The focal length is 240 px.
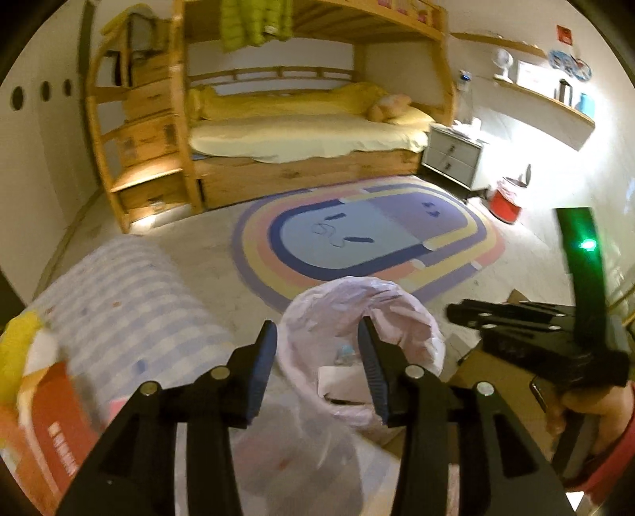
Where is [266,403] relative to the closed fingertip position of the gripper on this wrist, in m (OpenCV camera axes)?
(-0.037, 0.067, 0.030)

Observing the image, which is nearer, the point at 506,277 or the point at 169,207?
the point at 506,277

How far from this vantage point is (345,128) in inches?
52.07

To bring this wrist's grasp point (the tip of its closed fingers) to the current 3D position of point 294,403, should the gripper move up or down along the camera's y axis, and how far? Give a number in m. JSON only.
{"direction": "down", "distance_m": 0.075}

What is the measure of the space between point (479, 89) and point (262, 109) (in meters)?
1.766

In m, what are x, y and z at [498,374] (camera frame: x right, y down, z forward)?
(0.284, 0.165, 0.275)

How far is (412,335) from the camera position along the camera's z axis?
1.377 feet

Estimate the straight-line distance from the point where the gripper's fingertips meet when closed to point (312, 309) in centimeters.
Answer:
32.2

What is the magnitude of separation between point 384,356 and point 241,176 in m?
1.231

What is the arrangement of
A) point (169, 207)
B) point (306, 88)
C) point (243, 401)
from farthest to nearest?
point (306, 88) → point (169, 207) → point (243, 401)

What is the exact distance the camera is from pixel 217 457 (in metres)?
0.043

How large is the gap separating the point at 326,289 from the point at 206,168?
960mm

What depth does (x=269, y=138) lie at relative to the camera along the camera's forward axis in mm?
1067

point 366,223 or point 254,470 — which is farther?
point 366,223

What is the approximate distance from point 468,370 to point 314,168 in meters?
1.244

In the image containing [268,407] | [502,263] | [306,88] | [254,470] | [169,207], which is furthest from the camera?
[306,88]

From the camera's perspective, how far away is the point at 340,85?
2.237m

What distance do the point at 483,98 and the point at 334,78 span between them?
1.700m

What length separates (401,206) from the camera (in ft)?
4.120

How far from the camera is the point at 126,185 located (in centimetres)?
89.0

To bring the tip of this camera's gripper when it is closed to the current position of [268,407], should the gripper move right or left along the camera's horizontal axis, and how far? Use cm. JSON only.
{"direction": "left", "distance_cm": 3.5}

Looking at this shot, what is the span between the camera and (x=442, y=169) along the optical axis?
4.682 ft

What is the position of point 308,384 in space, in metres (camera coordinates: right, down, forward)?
(-0.011, 0.156, 0.301)

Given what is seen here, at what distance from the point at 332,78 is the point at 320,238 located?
2.327 metres

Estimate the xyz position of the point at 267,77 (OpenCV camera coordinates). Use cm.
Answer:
(-50.0, -193.5, 189.4)

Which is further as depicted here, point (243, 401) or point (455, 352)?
point (455, 352)

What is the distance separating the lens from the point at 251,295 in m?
0.780
